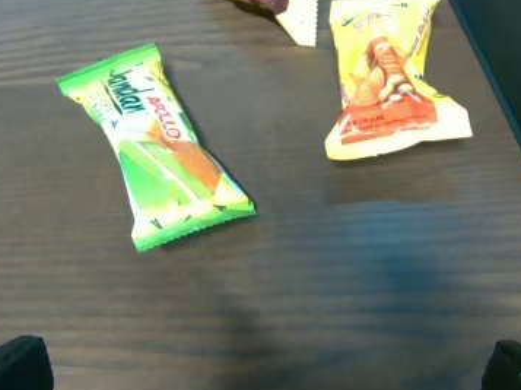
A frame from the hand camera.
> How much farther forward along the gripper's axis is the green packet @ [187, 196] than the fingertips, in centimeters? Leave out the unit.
12.0
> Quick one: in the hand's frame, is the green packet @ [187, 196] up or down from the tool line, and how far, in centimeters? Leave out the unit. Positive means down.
2.1
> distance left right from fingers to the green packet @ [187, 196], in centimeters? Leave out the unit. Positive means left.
3.3
